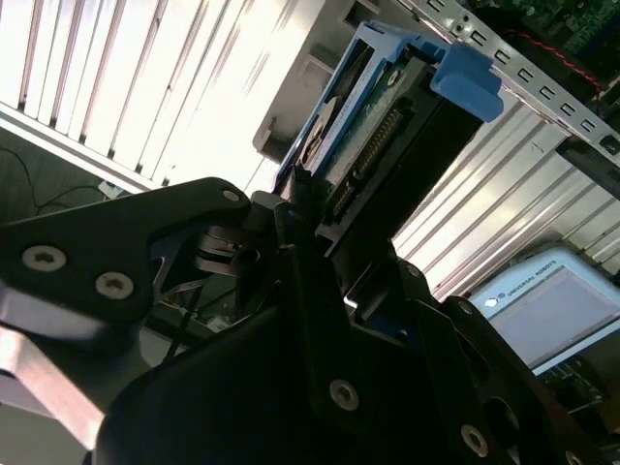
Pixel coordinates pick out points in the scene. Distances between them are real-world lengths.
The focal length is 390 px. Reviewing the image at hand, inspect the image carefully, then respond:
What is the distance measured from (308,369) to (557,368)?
2.160 metres

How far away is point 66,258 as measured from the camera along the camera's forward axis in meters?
0.069

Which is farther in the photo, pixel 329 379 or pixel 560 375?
pixel 560 375

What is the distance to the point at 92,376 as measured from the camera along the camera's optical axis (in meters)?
0.063

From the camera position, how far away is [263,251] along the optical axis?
4.50 inches

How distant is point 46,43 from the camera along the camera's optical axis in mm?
446

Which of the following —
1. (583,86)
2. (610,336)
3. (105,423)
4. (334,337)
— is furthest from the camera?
(610,336)

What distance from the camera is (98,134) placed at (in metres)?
0.506

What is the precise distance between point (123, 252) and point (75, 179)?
5.560 feet

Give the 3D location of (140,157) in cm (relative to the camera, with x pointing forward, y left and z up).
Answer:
(52.3, 22.8, 10.0)

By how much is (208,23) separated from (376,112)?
0.378 metres

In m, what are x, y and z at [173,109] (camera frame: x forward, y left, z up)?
(0.481, 0.169, 0.152)

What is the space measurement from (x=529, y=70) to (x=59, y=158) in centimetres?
164.2

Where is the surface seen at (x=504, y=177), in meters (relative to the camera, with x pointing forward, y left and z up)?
(0.500, -0.256, 0.069)

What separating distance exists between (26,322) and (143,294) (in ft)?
0.061

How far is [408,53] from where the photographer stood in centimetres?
12.0

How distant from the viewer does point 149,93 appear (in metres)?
0.471

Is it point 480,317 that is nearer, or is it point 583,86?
point 480,317

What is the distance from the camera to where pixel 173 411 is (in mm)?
57

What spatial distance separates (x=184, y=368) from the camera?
0.064 m

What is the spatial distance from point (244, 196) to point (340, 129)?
57 mm

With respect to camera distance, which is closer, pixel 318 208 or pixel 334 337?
pixel 334 337

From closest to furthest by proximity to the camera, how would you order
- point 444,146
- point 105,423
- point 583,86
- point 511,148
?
1. point 105,423
2. point 444,146
3. point 583,86
4. point 511,148
